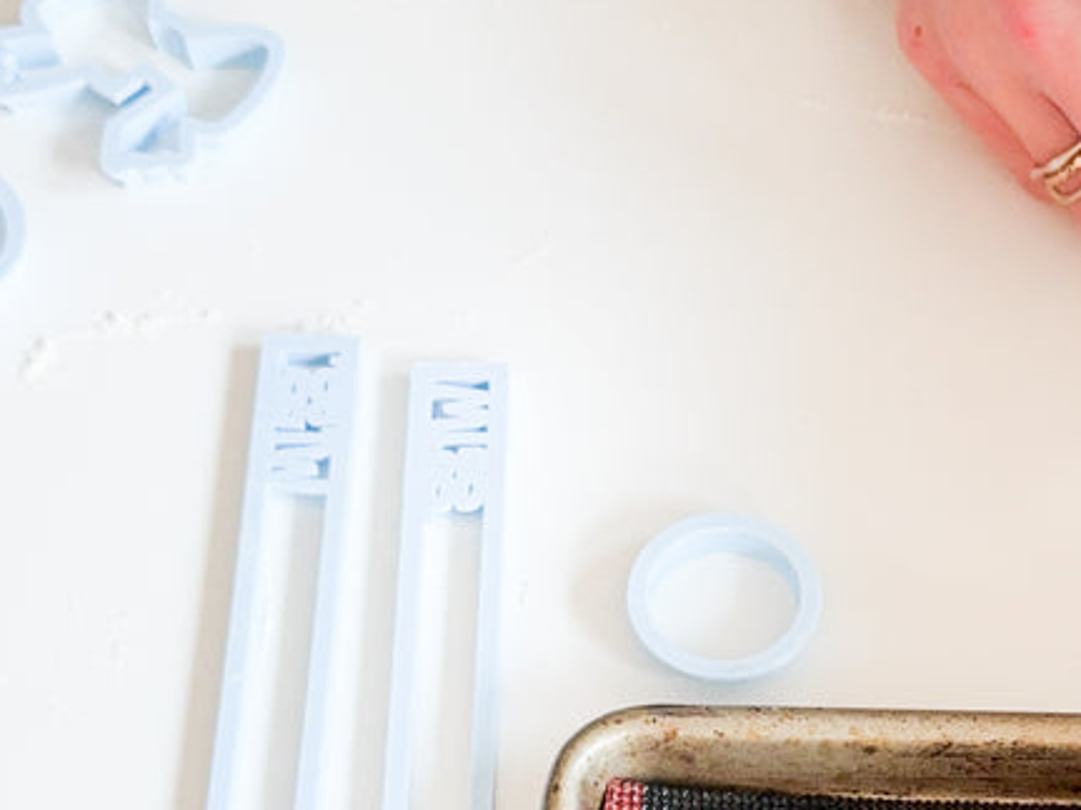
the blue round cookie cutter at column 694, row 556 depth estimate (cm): 60.1
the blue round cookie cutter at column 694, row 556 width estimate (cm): 4.2
